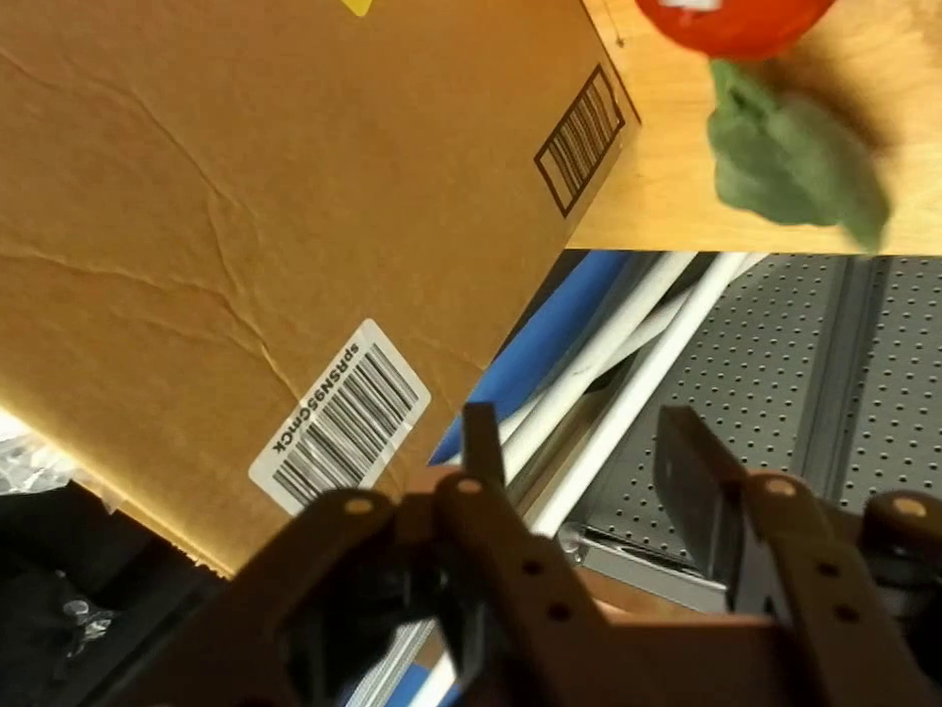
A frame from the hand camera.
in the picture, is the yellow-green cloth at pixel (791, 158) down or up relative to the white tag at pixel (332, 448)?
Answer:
up
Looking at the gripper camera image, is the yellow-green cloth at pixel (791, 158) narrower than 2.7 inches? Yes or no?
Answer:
No
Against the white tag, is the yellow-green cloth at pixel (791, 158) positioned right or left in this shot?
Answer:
right
